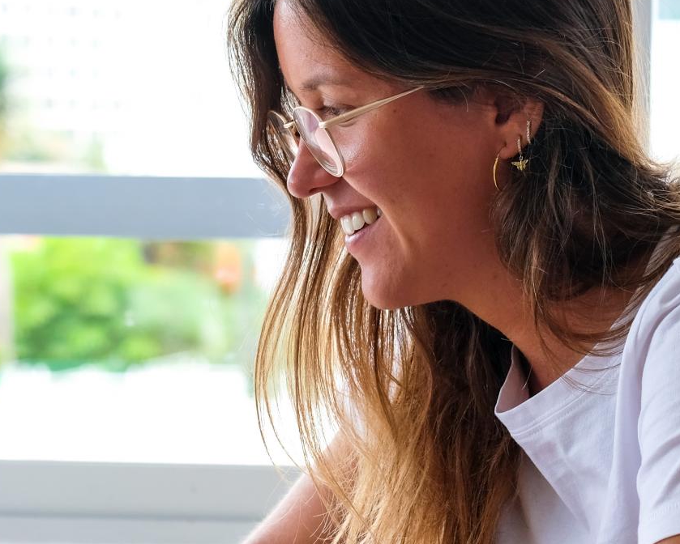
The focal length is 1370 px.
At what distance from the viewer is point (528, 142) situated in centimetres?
125

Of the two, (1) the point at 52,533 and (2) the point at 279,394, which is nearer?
(2) the point at 279,394

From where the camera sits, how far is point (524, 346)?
50.6 inches

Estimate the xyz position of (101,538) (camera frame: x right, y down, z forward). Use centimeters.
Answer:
(-41, 46, 237)

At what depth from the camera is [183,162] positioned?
254 cm

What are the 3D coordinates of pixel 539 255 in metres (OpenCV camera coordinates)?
(0.18, -0.01, 1.21)

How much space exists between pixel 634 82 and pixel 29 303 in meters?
7.47

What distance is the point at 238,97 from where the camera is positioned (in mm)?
1539

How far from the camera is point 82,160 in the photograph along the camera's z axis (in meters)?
2.46

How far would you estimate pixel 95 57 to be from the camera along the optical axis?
271 centimetres

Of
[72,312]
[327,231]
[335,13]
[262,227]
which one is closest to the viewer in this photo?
[335,13]

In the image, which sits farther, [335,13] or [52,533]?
[52,533]

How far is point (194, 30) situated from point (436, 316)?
135 centimetres

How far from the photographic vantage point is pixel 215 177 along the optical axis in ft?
7.52

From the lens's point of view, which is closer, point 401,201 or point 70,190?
point 401,201

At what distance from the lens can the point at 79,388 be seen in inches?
114

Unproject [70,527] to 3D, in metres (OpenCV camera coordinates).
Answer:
(-0.47, 0.45, 2.39)

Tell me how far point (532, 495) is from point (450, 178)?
0.99 ft

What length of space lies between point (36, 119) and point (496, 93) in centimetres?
180

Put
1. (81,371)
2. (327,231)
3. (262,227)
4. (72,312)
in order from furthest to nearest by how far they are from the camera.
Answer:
(72,312), (81,371), (262,227), (327,231)

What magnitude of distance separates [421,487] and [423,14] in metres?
0.45

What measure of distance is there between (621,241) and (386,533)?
390 millimetres

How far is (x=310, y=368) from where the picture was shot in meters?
1.51
